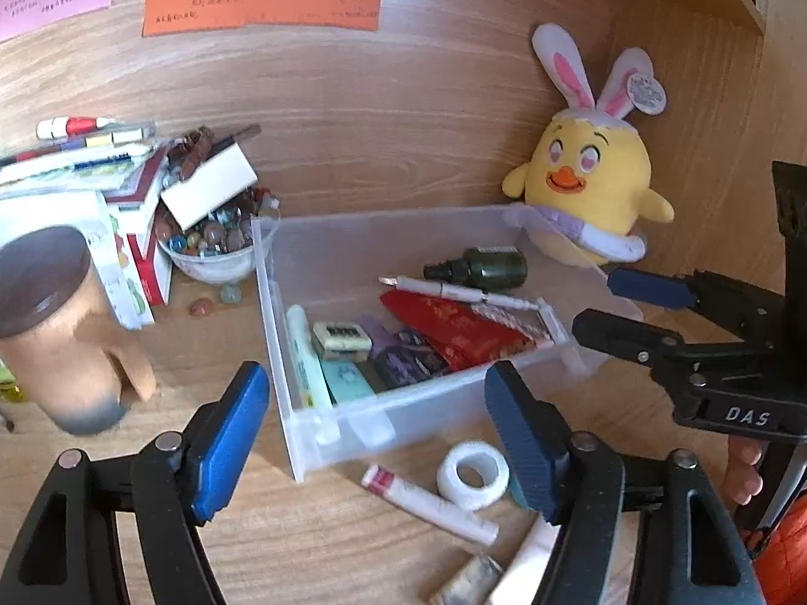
farther object (the dark green bottle at column 480, row 267 | the small cream box at column 340, row 339):
the dark green bottle
required jaw opening for the dark green bottle at column 480, row 267:
4 cm
front-most of the white tape roll at column 471, row 473, the yellow plush chick at column 589, row 182:
the white tape roll
shallower of the red-capped tube at column 427, row 502 and the white pen at column 456, row 293:
the red-capped tube
